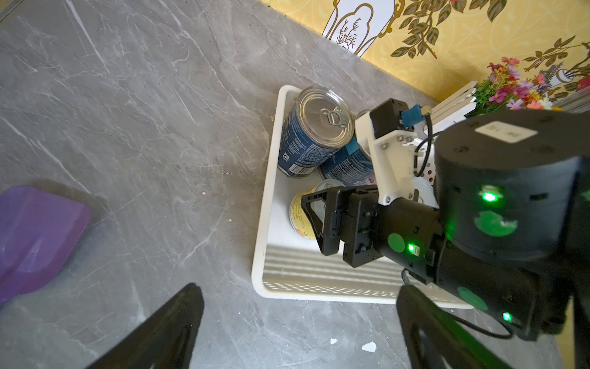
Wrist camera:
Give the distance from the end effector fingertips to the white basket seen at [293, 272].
0.218 metres

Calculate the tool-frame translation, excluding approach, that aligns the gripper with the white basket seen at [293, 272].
0.003 metres to the left, then 0.160 metres down

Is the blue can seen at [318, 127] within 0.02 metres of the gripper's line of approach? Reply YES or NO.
NO

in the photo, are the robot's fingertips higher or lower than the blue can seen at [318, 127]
lower

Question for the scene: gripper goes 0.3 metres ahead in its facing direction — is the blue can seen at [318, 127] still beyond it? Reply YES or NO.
NO

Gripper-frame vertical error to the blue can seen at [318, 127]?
0.025 metres up

